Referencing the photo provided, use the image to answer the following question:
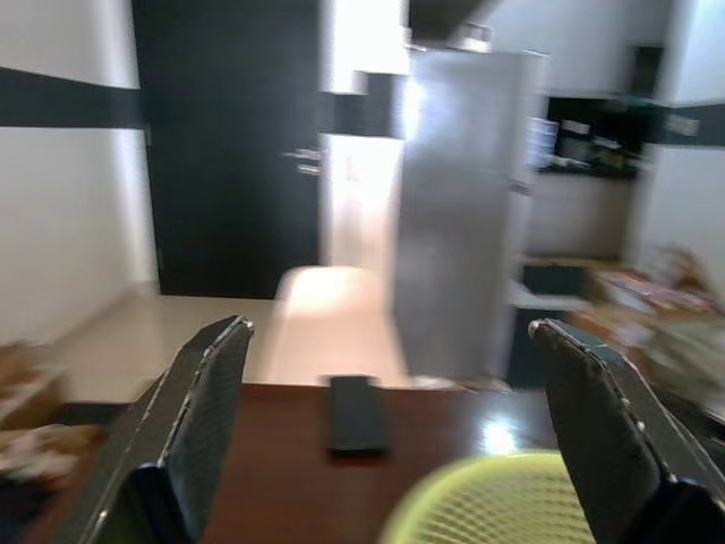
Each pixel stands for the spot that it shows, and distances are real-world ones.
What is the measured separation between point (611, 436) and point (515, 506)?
382 mm

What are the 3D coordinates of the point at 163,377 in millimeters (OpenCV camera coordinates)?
(-36, 19, 82)

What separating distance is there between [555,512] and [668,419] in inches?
15.52

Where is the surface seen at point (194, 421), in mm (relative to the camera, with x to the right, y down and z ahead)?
(-28, 25, 75)

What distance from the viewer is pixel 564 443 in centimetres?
9.3

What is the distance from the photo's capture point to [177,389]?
3.07 inches

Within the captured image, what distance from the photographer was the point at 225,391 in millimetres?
89

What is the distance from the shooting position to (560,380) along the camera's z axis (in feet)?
0.318

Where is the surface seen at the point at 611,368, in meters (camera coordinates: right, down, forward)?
(0.044, 0.018, 0.084)

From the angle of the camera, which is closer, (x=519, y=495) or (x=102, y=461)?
(x=102, y=461)

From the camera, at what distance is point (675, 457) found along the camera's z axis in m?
0.068

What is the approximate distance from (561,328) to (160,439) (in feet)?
0.288

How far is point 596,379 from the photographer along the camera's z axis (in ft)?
0.275

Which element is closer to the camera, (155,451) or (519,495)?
(155,451)

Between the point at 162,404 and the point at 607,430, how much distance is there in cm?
7.5

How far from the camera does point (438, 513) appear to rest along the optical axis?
368 mm

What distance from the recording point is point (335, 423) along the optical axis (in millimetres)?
587

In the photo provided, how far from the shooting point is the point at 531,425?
1.994ft
